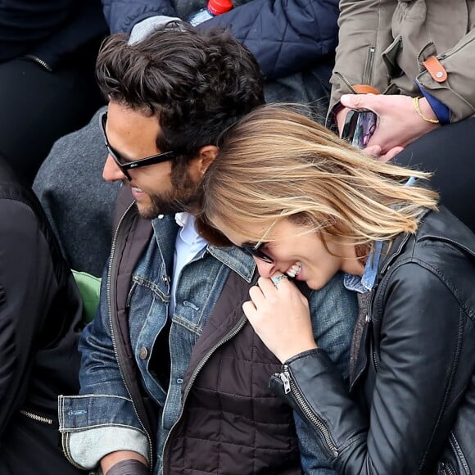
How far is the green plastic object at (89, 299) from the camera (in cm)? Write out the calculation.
Edge pixels: (74, 270), (89, 321)
True size ≈ 18.5 cm
Apparent size = sqrt((89 - 74)^2 + (321 - 270)^2) = 53 px
Focal length ≈ 1550 px
Distance from the camera = focal length * true size / apparent size = 1550 * 18.5 / 53 = 541.0 cm
